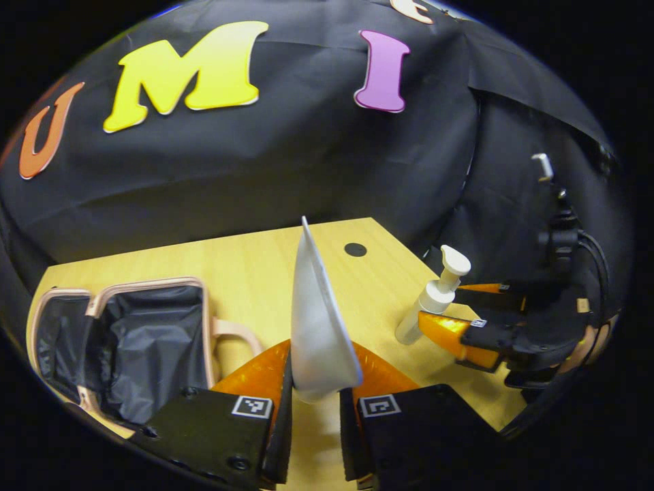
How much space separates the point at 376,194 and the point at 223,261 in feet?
1.41

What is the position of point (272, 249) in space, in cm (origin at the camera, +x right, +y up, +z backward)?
(-11.9, -1.1, -45.9)

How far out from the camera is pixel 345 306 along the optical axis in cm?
35.1

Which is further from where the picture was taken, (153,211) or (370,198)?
(370,198)

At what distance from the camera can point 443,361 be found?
0.26 meters

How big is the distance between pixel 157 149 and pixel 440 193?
757 millimetres

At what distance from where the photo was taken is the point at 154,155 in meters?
0.28

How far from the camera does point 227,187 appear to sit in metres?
0.40

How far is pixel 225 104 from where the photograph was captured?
29.0 centimetres

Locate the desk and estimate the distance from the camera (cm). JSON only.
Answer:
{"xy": [239, 262], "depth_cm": 41.2}

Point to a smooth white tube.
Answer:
(314, 320)

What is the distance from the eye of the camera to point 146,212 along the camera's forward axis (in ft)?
1.12

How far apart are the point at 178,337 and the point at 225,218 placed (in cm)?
30.5

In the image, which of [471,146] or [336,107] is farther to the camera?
[471,146]

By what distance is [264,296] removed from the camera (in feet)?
1.15

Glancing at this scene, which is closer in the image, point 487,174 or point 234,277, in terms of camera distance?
point 234,277

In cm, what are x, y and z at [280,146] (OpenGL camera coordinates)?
(-9.3, 22.8, -39.0)

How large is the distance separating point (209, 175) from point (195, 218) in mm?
116

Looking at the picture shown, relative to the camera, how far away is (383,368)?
0.303 ft
